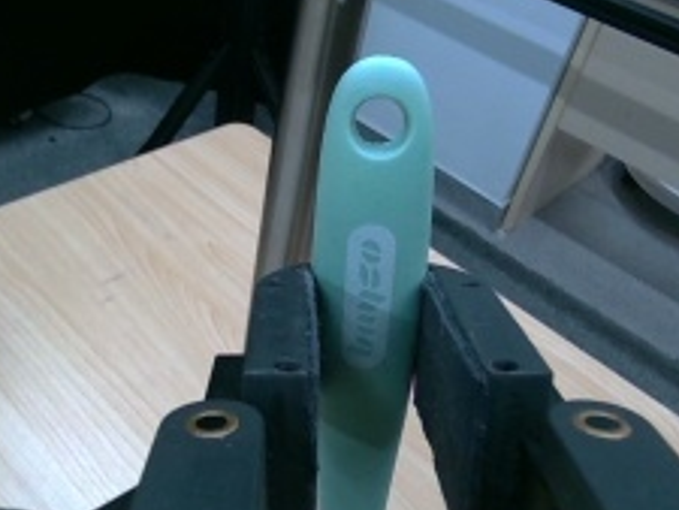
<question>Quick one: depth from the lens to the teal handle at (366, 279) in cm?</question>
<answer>10 cm</answer>
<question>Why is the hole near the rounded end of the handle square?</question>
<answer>It isn't square; it's rounded.</answer>
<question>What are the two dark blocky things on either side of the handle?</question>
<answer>The gripper's jaws.</answer>
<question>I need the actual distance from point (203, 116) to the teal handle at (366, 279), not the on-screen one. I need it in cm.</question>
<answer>206 cm</answer>
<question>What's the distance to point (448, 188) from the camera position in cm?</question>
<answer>182 cm</answer>
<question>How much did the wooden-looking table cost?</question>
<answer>The photo can't show its price.</answer>
